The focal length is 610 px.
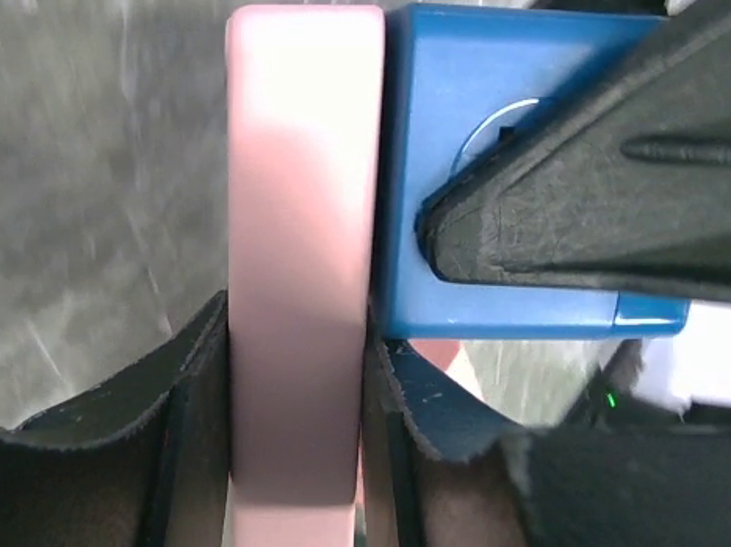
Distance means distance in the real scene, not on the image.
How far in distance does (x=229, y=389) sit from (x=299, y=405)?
0.53 inches

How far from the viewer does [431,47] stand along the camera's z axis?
93mm

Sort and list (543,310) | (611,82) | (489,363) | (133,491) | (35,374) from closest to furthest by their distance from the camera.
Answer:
(133,491), (611,82), (543,310), (35,374), (489,363)

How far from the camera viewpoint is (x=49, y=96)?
14.8cm

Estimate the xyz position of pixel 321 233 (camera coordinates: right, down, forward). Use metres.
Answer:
(-0.007, -0.007, 0.103)

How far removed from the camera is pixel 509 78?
9.7 cm

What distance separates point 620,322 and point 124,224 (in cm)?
13.3

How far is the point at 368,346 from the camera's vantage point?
0.11 m

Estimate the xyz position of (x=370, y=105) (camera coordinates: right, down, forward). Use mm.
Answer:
(1, -27, 96)

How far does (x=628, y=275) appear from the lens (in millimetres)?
100

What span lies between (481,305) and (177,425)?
0.06 metres

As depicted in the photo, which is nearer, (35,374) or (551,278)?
(551,278)

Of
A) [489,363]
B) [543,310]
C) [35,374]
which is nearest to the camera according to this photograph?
[543,310]

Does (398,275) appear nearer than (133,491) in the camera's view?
No

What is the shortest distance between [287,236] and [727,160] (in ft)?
0.23

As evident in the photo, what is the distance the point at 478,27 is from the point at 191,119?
0.373ft

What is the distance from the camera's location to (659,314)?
0.12m

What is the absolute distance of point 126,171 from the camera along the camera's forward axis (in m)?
0.17

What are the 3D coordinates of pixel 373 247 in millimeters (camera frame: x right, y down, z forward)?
(1, -5, 113)

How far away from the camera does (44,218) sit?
15.6 centimetres

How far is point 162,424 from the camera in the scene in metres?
0.08

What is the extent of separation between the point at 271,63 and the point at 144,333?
0.12m

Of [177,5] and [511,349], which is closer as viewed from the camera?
[177,5]
